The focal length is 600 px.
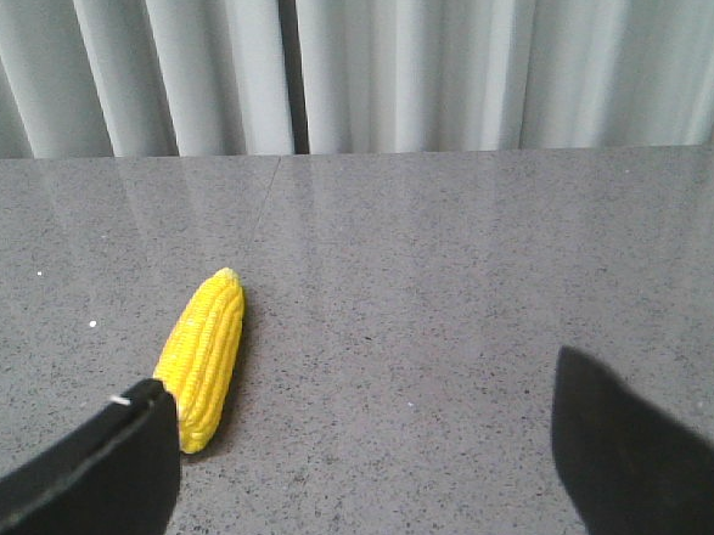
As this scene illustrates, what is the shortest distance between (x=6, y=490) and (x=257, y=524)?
0.298 metres

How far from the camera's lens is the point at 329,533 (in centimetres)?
34.4

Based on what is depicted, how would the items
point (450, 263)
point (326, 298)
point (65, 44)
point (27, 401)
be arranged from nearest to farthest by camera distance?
point (27, 401) < point (326, 298) < point (450, 263) < point (65, 44)

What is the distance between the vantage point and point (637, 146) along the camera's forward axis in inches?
31.48

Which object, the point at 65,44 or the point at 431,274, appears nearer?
the point at 431,274

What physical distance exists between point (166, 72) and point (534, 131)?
478 mm

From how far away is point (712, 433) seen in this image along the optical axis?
392 millimetres

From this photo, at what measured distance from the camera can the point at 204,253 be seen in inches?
23.32

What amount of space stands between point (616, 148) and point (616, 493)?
74.9 cm

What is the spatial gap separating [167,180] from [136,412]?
0.679 meters

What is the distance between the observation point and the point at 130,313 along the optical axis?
1.690ft

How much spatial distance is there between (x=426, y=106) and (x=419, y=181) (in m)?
0.118

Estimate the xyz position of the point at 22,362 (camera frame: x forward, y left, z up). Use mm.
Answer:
(464, 256, -73)

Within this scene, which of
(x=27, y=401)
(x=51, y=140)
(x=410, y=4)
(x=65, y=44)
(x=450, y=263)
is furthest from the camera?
(x=51, y=140)

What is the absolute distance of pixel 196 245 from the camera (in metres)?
0.606

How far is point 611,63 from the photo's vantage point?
0.723 metres

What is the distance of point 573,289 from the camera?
521 millimetres

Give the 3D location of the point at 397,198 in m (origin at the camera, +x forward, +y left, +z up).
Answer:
(0.674, -0.045, 0.078)

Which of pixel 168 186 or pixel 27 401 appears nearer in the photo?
pixel 27 401

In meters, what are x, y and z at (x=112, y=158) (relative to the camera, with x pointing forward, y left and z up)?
(0.793, 0.323, 0.144)

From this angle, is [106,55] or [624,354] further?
[106,55]

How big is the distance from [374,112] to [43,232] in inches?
16.28

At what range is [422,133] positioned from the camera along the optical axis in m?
0.779
